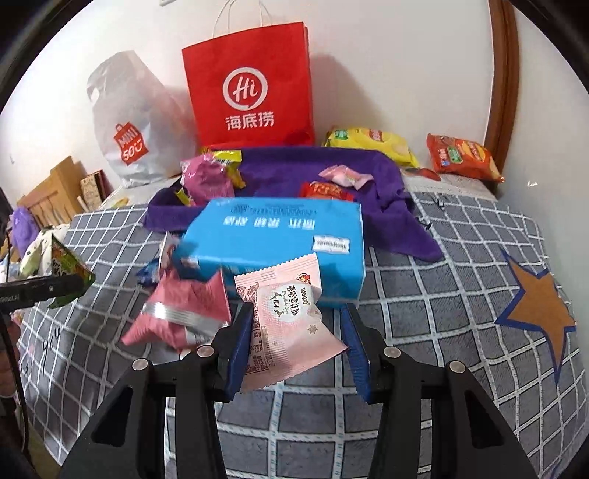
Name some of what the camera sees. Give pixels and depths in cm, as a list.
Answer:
- pale pink snack packet (287, 328): 10.4 cm
- white Miniso bag (129, 122): 31.7 cm
- red paper bag (250, 85): 32.4 cm
- orange packet (462, 157): 37.6 cm
- blue box (280, 236): 17.8 cm
- purple cloth (295, 173): 37.8 cm

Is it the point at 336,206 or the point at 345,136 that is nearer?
the point at 336,206

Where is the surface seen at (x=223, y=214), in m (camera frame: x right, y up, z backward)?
(-0.070, 0.034, -0.202)

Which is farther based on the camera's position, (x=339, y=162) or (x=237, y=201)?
(x=339, y=162)

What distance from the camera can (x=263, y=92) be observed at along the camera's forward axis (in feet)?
1.092

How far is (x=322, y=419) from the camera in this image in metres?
0.124

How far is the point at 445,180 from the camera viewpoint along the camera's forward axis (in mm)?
379

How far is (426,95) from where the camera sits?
0.379 meters

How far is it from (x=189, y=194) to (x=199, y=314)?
0.749ft

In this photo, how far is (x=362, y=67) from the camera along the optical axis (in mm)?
361

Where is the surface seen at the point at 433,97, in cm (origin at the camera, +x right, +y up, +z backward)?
(32.2, 36.8, -37.7)

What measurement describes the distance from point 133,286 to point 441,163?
0.579m

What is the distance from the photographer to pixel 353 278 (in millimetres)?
155

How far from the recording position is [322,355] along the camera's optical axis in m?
0.096

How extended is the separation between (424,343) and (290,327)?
0.435 ft

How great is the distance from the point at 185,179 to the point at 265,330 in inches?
10.13

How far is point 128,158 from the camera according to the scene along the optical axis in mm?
380

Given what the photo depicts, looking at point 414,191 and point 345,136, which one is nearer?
point 414,191
